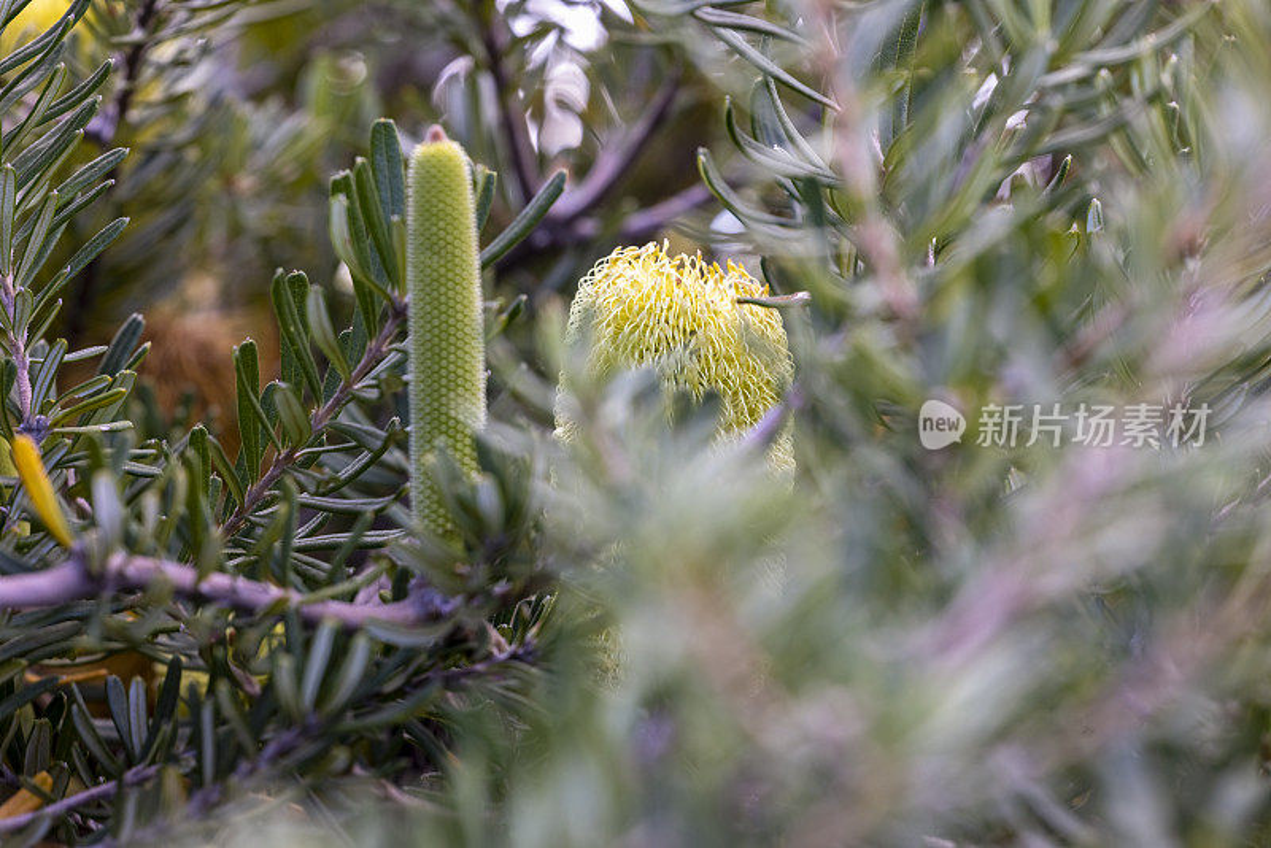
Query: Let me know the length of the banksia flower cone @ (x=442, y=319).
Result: 4.8 inches.
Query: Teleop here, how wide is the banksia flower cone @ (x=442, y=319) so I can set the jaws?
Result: 0.8 inches.
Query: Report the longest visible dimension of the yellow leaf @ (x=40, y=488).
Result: 1.3 inches.
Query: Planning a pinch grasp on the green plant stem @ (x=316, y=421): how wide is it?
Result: 0.2 inches.
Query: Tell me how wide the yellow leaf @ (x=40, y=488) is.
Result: 0.3 inches.
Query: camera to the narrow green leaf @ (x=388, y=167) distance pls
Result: 21.1 inches.
